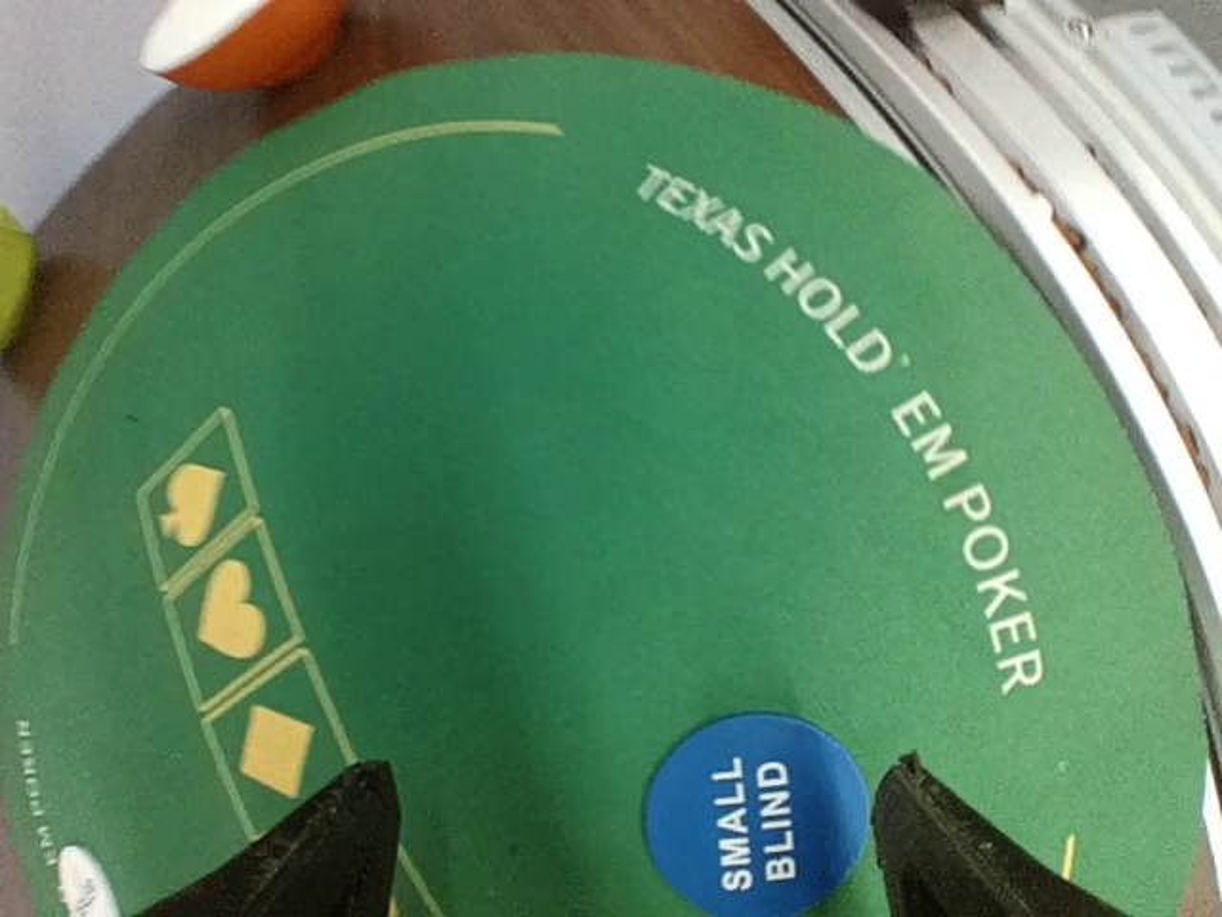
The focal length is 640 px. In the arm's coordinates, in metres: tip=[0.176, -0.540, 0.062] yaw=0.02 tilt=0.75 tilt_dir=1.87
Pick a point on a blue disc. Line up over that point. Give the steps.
Blue disc: at (753, 828)
Where the gripper would land: (682, 766)
Gap right in the picture: about 0.015 m
Gap up in the picture: about -0.014 m
Picture right, in the arm's axes = (cos(yaw), sin(yaw)) = (cos(0.02), sin(0.02)) = (1.000, 0.020)
Picture up, in the arm's axes = (-sin(yaw), cos(yaw)) = (-0.020, 1.000)
Move = gap right * picture right + gap up * picture up = 0.015 * (1.000, 0.020) + (-0.014) * (-0.020, 1.000) = (0.015, -0.014) m
Goal = tip + move = (0.176, -0.540) + (0.015, -0.014) = (0.191, -0.554) m
Length of the move = sqrt(0.015^2 + (-0.014)^2) = 0.021 m
Lined up already (within 0.02 m)? 0.021 >= 0.02, so no
